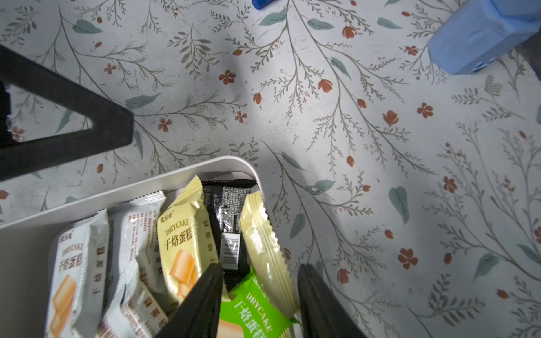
Does a 100 mm forward stroke of the gripper carry the fingertips past the black packet at pixel [226, 194]?
Answer:
Yep.
Based on this camera view, which vertical direction (down or up) increases the gripper's clearance from the green packet at pixel [250, 318]?
Answer:
Up.
Does a move to the right take the gripper away from the black packet at pixel [226, 194]?
Answer:
Yep.
If a person carried the pale yellow packet at pixel [267, 259] to the black packet at pixel [226, 194], would they be moving it farther from the camera or closer to the camera?
Answer:
Farther.
As seen in the frame, should the pale yellow packet at pixel [267, 259] be carried up or down to reach the black packet at pixel [226, 194]?
Answer:
Up.
